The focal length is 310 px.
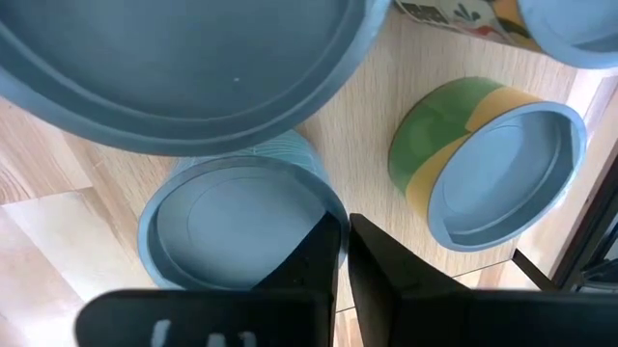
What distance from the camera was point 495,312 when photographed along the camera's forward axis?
33 millimetres

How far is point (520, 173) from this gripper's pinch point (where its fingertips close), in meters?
0.094

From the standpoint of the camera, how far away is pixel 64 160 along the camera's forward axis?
5.90 inches

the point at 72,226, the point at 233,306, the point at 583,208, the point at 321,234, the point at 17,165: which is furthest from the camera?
the point at 583,208

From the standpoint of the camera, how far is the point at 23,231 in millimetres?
164

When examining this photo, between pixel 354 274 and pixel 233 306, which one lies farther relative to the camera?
pixel 354 274

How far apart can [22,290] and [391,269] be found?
22.8 centimetres

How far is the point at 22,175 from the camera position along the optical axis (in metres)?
0.149

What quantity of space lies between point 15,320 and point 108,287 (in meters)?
0.058

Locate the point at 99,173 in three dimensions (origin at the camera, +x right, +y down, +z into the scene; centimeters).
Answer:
(-10.9, 0.0, 15.8)

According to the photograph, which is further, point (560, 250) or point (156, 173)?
point (560, 250)

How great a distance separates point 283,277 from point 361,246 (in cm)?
2.5

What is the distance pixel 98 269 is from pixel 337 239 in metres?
0.177

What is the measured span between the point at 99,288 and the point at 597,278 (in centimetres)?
41.3

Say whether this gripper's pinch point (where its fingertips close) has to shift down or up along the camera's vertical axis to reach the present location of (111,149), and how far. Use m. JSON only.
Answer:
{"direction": "up", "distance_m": 0.031}

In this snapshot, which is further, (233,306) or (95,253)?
(95,253)

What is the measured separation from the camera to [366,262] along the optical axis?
75 millimetres

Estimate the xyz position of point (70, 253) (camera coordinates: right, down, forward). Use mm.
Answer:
(-140, 45, 178)

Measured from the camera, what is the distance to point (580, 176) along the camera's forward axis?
25.0 cm

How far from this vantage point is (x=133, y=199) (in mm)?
169

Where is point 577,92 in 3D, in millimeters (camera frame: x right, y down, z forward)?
(174, -54, 202)

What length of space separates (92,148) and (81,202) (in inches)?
1.33

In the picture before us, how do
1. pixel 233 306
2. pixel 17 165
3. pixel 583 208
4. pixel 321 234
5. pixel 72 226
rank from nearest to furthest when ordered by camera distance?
pixel 233 306
pixel 321 234
pixel 17 165
pixel 72 226
pixel 583 208

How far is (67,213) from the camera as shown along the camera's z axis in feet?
0.541

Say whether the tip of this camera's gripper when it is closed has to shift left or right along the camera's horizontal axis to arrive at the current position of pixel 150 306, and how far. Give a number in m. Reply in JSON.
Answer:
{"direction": "left", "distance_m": 0.028}

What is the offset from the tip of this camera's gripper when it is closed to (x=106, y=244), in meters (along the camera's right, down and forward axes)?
(-0.131, 0.022, 0.071)

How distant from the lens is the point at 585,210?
0.273 meters
